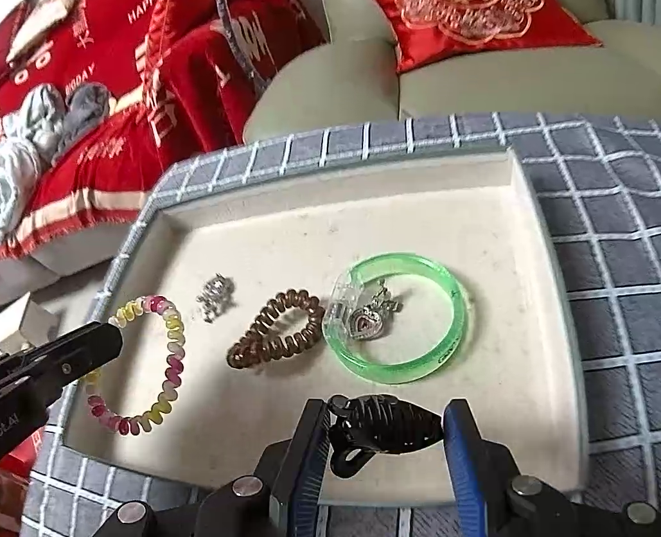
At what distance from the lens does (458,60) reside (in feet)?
2.027

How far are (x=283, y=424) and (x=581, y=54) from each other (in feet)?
2.442

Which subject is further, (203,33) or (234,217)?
(203,33)

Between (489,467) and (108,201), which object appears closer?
(489,467)

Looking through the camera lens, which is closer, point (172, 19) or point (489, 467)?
point (489, 467)

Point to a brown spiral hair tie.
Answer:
[280, 334]

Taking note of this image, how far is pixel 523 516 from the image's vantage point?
0.058 m

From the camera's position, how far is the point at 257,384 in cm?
21.2

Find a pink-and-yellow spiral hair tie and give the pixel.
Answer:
(171,344)

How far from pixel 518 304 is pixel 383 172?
0.128 metres

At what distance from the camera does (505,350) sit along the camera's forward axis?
0.181m

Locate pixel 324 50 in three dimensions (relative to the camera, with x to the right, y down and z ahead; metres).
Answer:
(-0.025, -0.449, 0.726)

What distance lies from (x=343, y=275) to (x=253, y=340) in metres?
0.063

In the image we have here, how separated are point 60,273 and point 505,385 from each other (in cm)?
152.1

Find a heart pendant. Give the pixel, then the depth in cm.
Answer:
(360, 312), 20.7 cm

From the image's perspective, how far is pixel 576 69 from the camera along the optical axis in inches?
19.90

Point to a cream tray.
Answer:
(550, 325)

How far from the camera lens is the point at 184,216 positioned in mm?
323

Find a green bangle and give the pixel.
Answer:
(434, 351)

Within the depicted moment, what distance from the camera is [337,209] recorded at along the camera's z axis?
0.286 meters

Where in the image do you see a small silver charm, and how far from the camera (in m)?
(216, 296), 0.259 m

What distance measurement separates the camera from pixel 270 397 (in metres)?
0.204

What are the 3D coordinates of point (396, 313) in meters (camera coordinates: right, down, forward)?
(0.036, 0.025, 0.213)
